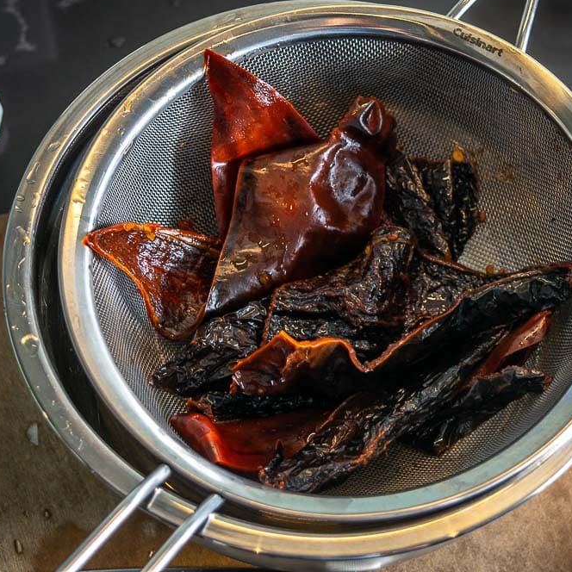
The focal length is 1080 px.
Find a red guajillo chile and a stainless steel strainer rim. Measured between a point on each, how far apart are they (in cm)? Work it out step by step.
Red guajillo chile: at (304, 208), depth ≈ 37.6 cm
Stainless steel strainer rim: at (431, 494), depth ≈ 32.0 cm
Offset across the image ≈ 9.7 cm
Depth offset = 37.6 - 32.0 = 5.6 cm
Total distance = √(offset across the image² + depth offset²) = √(9.7² + 5.6²) = 11.2 cm
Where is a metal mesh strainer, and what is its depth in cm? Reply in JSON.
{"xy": [427, 127], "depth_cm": 41.5}
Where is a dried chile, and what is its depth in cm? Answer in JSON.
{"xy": [411, 343], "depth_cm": 35.1}
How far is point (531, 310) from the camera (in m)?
0.361
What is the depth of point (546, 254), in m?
0.396
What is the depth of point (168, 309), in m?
0.378
